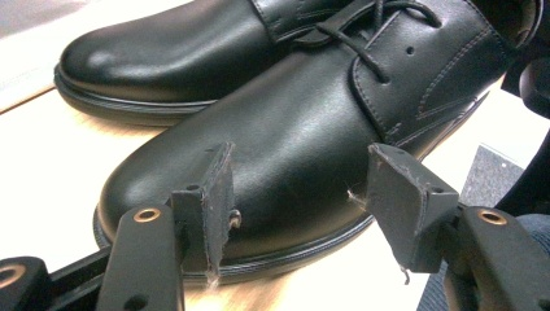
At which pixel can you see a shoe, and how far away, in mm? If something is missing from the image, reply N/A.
(292, 136), 128mm
